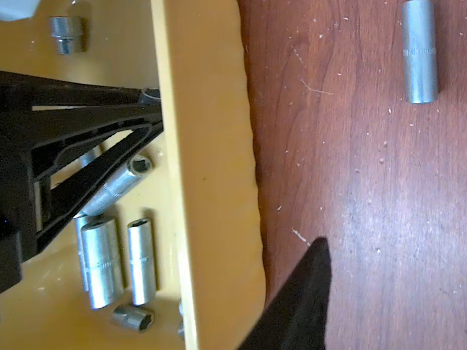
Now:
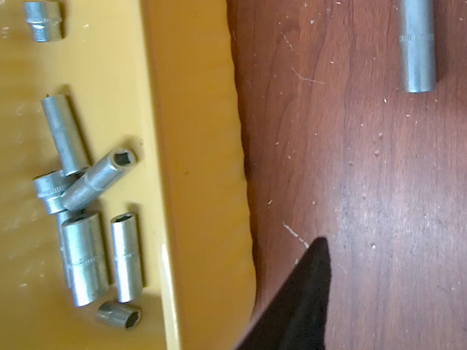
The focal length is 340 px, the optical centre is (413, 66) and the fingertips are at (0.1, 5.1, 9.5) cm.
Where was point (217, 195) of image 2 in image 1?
[230, 202]
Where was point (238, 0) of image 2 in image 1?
[251, 16]
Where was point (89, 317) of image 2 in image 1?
[105, 319]
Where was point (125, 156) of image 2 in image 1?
[143, 163]
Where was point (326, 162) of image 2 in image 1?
[333, 169]
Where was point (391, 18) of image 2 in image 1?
[395, 33]
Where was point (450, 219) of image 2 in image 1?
[452, 224]
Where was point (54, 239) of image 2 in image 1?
[73, 244]
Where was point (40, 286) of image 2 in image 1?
[57, 289]
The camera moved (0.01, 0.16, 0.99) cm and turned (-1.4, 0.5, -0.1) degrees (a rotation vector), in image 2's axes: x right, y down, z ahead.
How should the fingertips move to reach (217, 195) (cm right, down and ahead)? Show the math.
In image 1: (230, 202)
Lens distortion: small
Corrected for the turn = (230, 202) rotated by (1.4, -0.5, 0.1) degrees = (228, 193)
Shift in x = 228 - 217 = 11 px
Pixels from centre = 228 - 413 = -185 px
Depth = (focal length * move right - pixels from centre * move ahead) / shift = (340 * 0.01 - (-185) * 0.99) / 11 = (3.4 - (-183.15)) / 11 = 186.55 / 11 = 17.0 cm
Right of the camera ≈ -9.9 cm
Down from the camera ≈ 6.0 cm
From the fingertips = (right, down, depth) - fingertips = (-9.9, 6.0, 17.0) - (0.1, 5.1, 9.5) = (-10.0, 0.9, 7.5) cm
Would closing now pinch that exact spot? no
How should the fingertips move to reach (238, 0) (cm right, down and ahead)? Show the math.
In image 1: (251, 16)
Lens distortion: small
Corrected for the turn = (251, 16) rotated by (1.4, -0.5, 0.1) degrees = (247, 7)
Shift in x = 247 - 238 = 9 px, too small to triangulate
Depth ≈ 18.7 cm
Right of the camera ≈ -9.6 cm
Down from the camera ≈ -3.4 cm
From the fingertips = (right, down, depth) - fingertips = (-9.6, -3.4, 18.7) - (0.1, 5.1, 9.5) = (-9.7, -8.5, 9.2) cm
Would closing now pinch that exact spot? no
